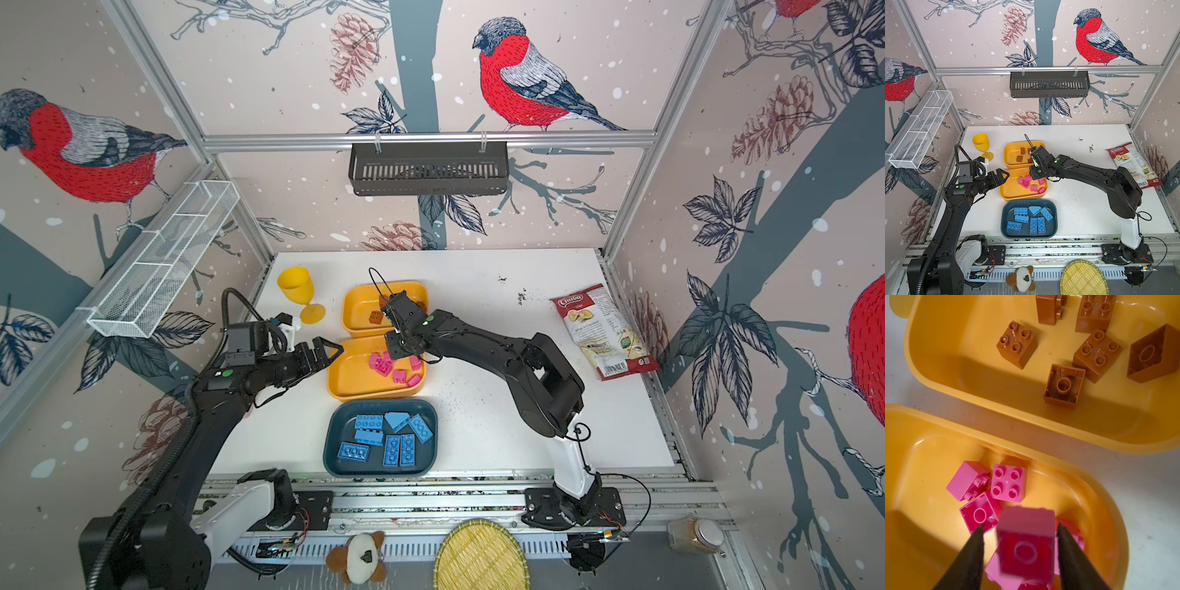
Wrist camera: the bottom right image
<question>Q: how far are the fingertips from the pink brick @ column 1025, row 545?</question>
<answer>0.4 in</answer>
